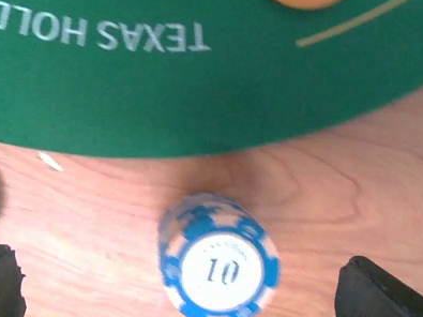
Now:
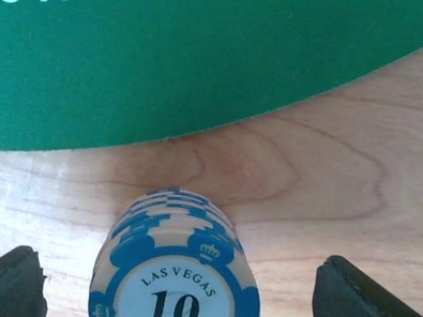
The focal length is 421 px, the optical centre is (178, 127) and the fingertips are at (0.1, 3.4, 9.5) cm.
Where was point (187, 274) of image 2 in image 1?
[234, 247]
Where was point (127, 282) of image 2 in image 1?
[192, 250]
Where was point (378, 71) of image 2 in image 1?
[359, 117]
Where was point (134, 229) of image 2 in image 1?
[196, 214]
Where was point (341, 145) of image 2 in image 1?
[331, 168]
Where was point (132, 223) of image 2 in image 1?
[191, 210]
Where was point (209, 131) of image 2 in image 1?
[240, 151]
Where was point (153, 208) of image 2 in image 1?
[205, 202]
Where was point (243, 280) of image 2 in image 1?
[270, 252]
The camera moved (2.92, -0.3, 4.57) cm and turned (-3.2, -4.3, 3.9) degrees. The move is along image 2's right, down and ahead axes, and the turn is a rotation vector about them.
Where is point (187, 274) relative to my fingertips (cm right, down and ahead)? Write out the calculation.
Match in image 1: (234, 247)
Lens distortion: small
With the camera's turn undone = (234, 247) rotated by (3.2, 4.3, -3.9) degrees = (273, 218)
Disparity in x = 273 - 187 = 86 px
Pixels from centre = 273 - 178 = 95 px
Depth = (focal length · move right - pixels from centre · move ahead) / disparity = (421 · 2.92 - 95 · 4.57) / 86 = (1229.32 - 434.15) / 86 = 795.17 / 86 = 9.2 cm
Right of the camera = (x - centre x) · depth / focal length = (187 - 178) · 9.2 / 421 = 0.2 cm
Down from the camera = (y - centre y) · depth / focal length = (274 - 127) · 9.2 / 421 = 3.2 cm
Offset = (right, down, depth) - fingertips = (0.2, 3.2, 9.2) - (0.1, 3.4, 9.5) = (0.1, -0.2, -0.3) cm
If I closed now, would that point be between the fingertips? yes
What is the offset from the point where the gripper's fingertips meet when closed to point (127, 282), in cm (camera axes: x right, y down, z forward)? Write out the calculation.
Match in image 1: (192, 250)
Lens distortion: small
With the camera's turn undone = (192, 250) rotated by (3.2, 4.3, -3.9) degrees = (231, 223)
Disparity in x = 231 - 127 = 104 px
Pixels from centre = 231 - 178 = 53 px
Depth = (focal length · move right - pixels from centre · move ahead) / disparity = (421 · 2.92 - 53 · 4.57) / 104 = (1229.32 - 242.21) / 104 = 987.11 / 104 = 9.5 cm
Right of the camera = (x - centre x) · depth / focal length = (127 - 178) · 9.5 / 421 = -1.2 cm
Down from the camera = (y - centre y) · depth / focal length = (282 - 127) · 9.5 / 421 = 3.5 cm
Offset = (right, down, depth) - fingertips = (-1.2, 3.5, 9.5) - (0.1, 3.4, 9.5) = (-1.3, 0.1, 0.0) cm
If I closed now, would that point be between the fingertips? yes
